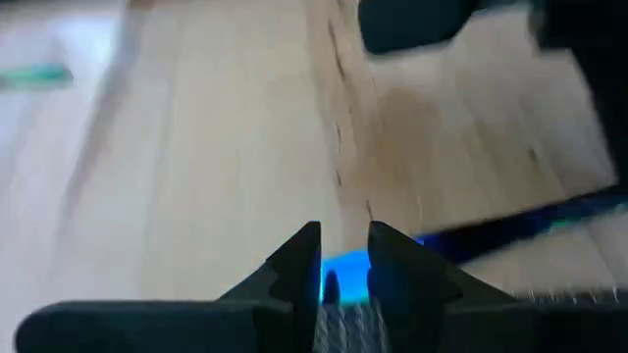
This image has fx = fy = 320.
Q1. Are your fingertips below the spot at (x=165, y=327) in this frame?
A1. No.

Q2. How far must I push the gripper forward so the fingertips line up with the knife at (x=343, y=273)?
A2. 15 millimeters.

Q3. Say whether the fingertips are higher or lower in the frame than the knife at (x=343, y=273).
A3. In the frame, the fingertips appear higher than the knife at (x=343, y=273).

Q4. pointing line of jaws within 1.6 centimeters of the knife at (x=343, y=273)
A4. No.

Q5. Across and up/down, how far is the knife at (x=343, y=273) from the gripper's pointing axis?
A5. 1 millimeter to the right, 26 millimeters down.

